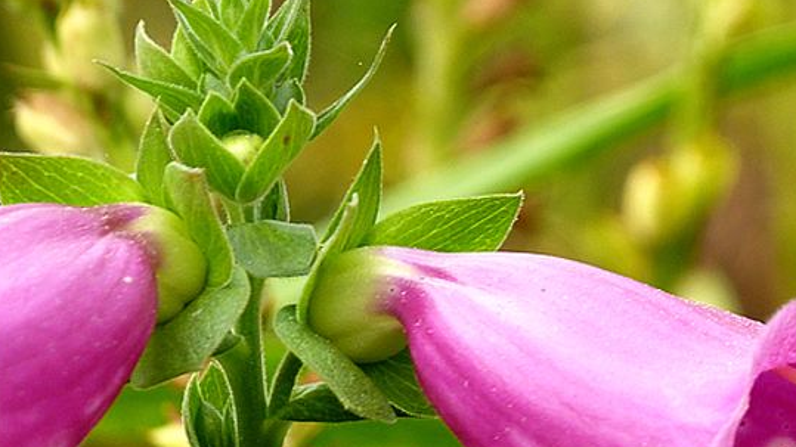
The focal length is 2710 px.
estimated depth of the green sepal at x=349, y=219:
177 mm
